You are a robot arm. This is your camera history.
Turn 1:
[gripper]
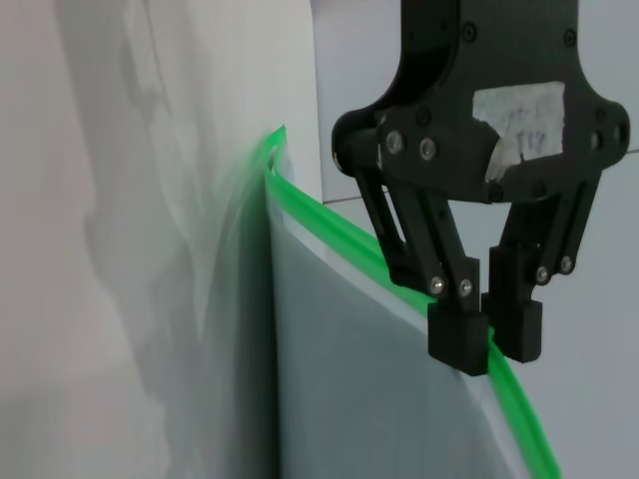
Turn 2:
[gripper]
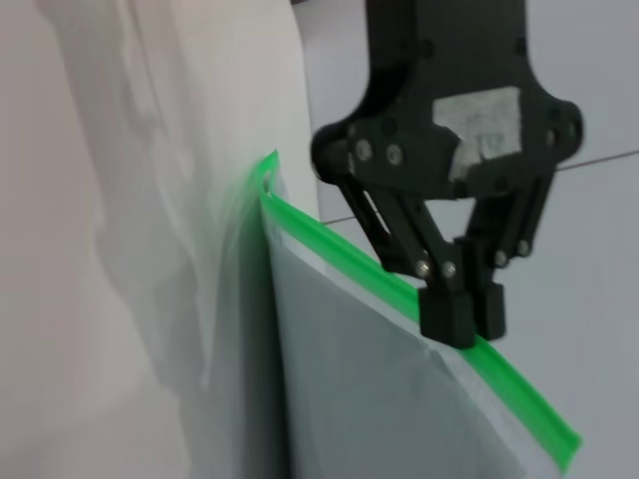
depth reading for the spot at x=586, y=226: 504 millimeters
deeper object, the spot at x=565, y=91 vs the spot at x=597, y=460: The spot at x=565, y=91
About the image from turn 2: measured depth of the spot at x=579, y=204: 510 millimeters
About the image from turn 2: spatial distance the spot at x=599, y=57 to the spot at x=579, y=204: 142 millimeters
